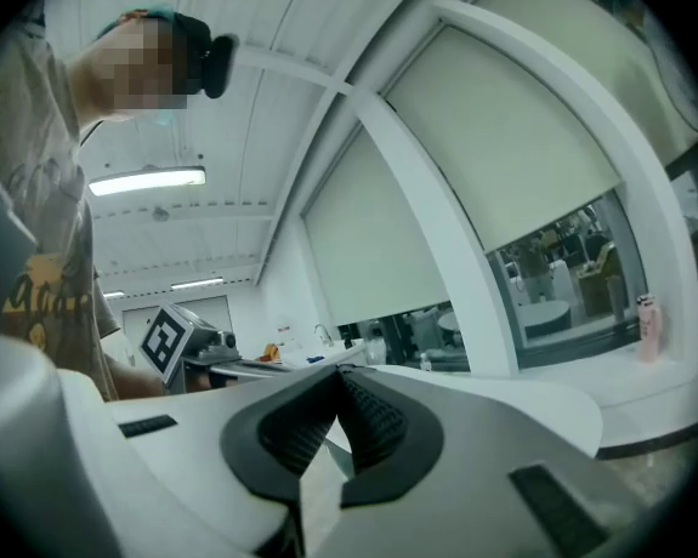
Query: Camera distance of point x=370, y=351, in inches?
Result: Depth: 72.6 in.
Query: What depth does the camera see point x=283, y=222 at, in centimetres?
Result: About 269.3 cm from the camera.
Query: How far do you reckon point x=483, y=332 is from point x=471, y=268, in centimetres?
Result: Just about 31.1 cm.
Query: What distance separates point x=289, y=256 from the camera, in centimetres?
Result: Close to 267.2 cm.
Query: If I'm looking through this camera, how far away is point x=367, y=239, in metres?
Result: Roughly 1.531 m from the viewpoint.
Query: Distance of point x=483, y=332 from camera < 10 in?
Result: No.
